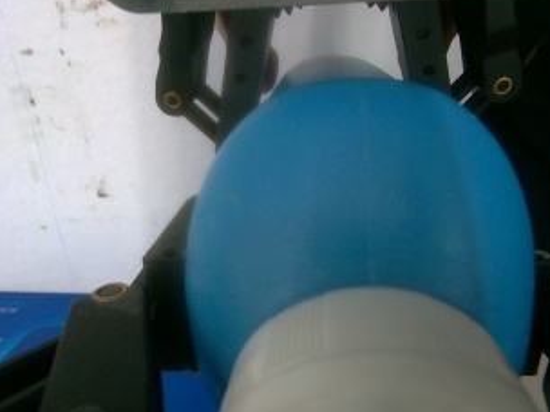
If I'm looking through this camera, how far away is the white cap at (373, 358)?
That's 46mm.
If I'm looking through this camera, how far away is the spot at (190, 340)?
That's 81mm.
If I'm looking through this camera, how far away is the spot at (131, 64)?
That's 259mm.
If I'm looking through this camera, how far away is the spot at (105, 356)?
That's 59mm.
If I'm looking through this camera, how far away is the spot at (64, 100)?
That's 272mm.
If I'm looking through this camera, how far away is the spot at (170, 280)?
That's 81mm.
